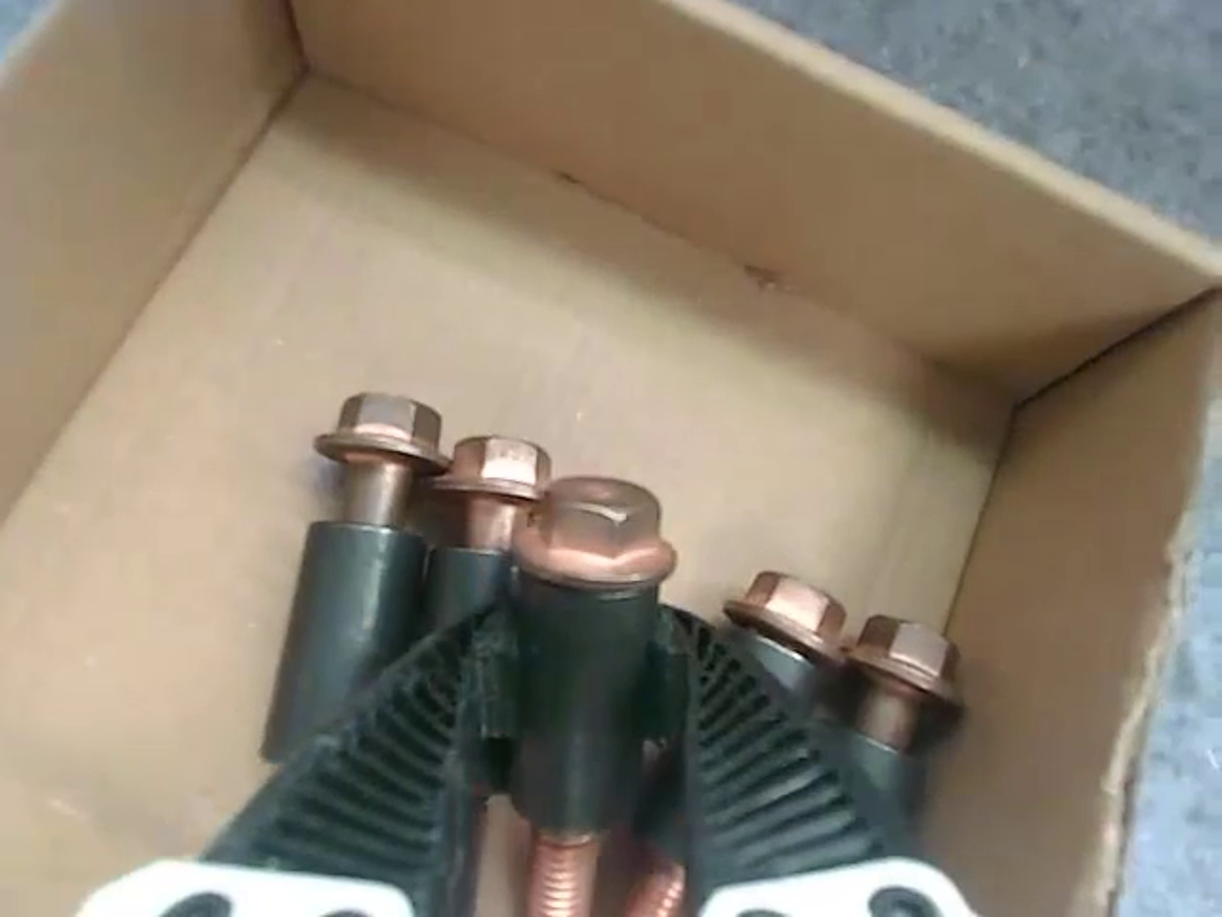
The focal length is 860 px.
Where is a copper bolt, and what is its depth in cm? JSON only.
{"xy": [499, 476], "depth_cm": 12.8}
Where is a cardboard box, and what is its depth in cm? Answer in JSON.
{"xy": [652, 237], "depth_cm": 16.1}
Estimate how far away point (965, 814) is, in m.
0.123
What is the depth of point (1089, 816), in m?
0.102
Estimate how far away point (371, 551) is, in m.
0.125
